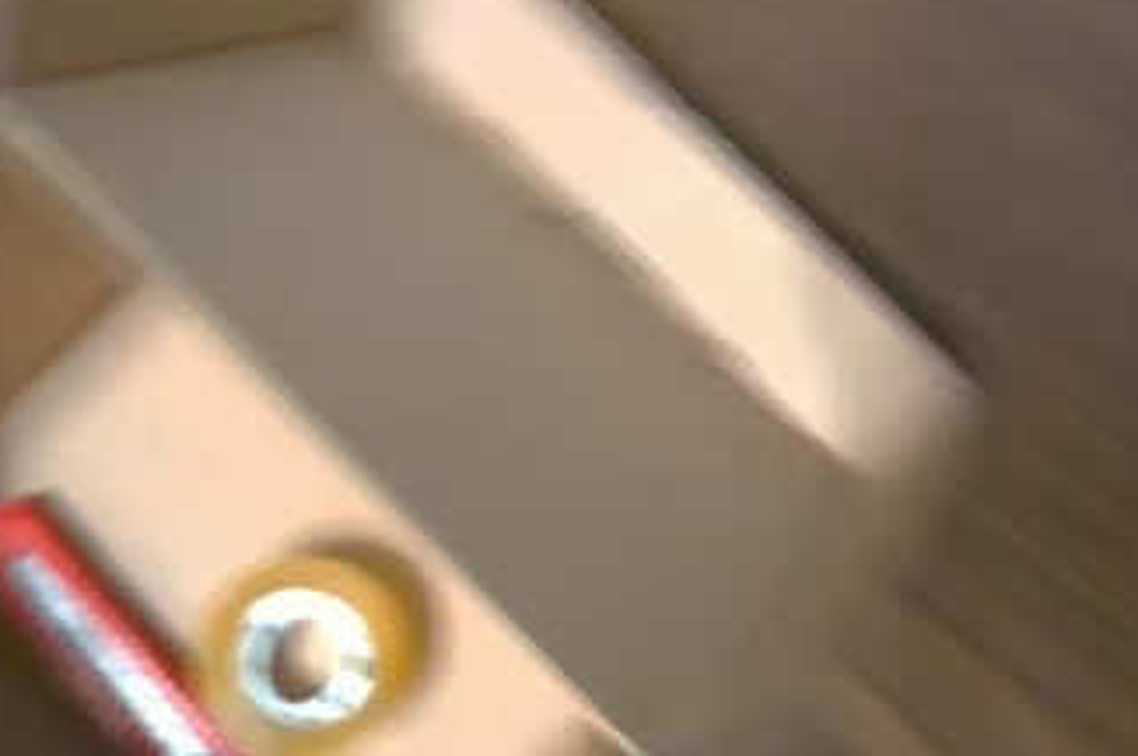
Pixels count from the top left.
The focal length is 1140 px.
A grasp on the yellow tape roll at (x=320, y=628) requires a jaw opening of about 0.061 m.
The z-distance from the camera to the yellow tape roll at (x=320, y=628) is 0.302 m.
Measured from the camera, the box at (x=334, y=274) is 0.241 m away.
The straight-line distance between the yellow tape roll at (x=320, y=628) and the box at (x=334, y=274) is 0.102 m.
